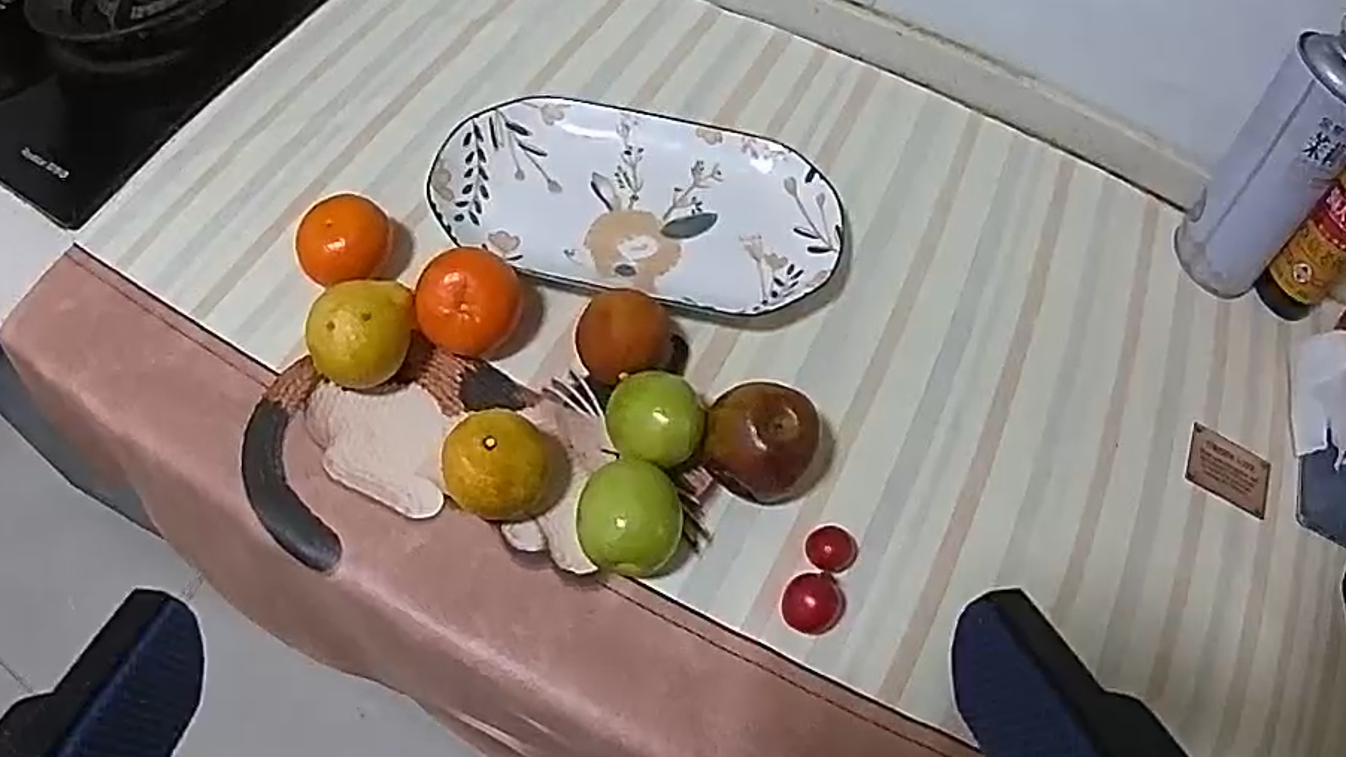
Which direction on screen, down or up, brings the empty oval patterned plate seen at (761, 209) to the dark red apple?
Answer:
down
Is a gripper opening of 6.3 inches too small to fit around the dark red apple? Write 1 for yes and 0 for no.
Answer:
0
